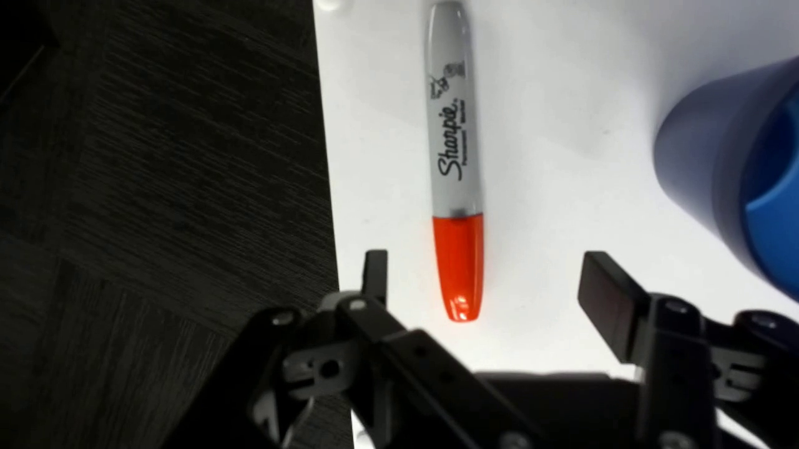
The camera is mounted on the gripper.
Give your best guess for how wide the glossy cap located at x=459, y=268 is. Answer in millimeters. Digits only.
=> 21
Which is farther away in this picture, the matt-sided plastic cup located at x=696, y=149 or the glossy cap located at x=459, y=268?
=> glossy cap
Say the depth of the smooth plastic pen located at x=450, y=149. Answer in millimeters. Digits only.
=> 201
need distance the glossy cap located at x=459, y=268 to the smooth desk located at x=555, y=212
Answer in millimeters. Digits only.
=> 50
